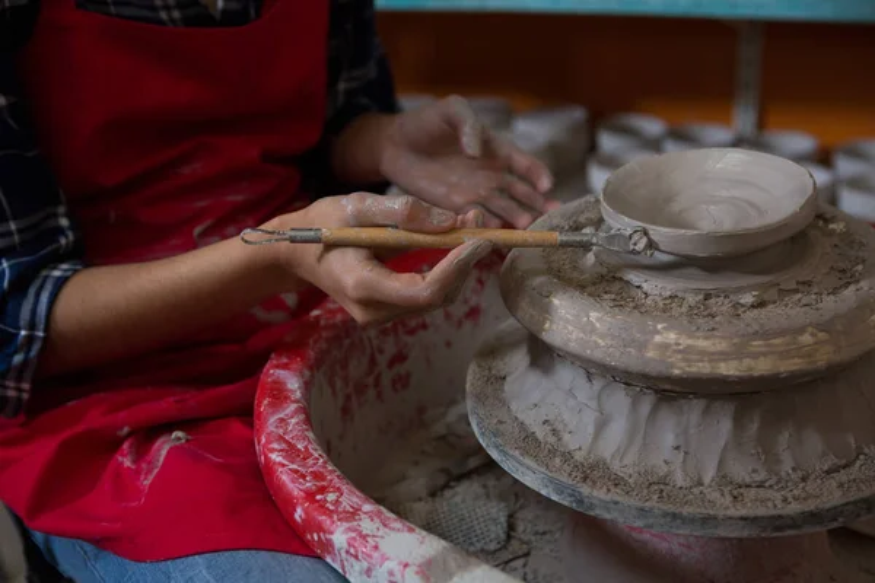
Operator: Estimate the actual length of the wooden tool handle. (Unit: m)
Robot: 0.113
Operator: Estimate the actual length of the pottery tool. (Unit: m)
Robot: 0.198
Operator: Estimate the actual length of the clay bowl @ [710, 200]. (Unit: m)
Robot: 0.107
